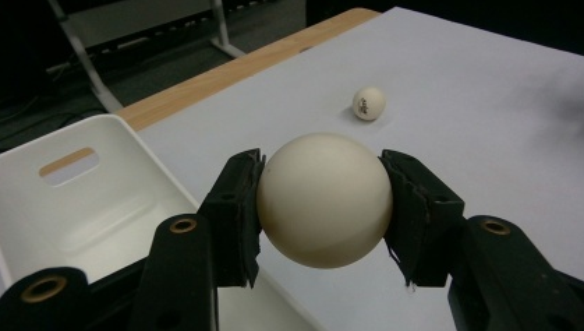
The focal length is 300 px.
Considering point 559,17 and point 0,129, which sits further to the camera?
point 0,129

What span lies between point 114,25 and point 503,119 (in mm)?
1776

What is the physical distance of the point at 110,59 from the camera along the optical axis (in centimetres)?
188.8

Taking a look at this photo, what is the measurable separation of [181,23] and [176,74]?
636 millimetres

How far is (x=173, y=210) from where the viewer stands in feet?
0.905

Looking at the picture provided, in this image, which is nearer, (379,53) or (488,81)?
(488,81)

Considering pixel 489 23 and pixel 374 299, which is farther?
pixel 489 23

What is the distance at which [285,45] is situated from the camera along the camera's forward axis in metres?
0.583

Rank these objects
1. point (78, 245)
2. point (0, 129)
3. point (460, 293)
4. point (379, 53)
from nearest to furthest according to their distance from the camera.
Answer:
point (460, 293)
point (78, 245)
point (379, 53)
point (0, 129)

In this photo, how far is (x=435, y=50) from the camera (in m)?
0.510

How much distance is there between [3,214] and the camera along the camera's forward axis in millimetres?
208

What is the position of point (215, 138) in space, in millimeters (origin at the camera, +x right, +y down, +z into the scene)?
(-91, -31, 360)

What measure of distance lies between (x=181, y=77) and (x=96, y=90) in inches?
17.05

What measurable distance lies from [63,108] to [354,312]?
1.852 m

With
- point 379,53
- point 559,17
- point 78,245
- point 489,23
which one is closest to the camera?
point 78,245

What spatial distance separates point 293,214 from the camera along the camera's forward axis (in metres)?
0.081

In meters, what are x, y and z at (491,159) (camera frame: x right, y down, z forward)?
(0.219, -0.006, 0.329)

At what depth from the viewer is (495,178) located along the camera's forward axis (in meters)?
0.311

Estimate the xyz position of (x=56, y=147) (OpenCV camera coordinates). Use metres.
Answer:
(-0.180, -0.014, 0.230)

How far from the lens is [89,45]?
1.492m

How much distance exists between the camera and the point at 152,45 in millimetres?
2011

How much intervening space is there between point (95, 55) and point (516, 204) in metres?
2.234
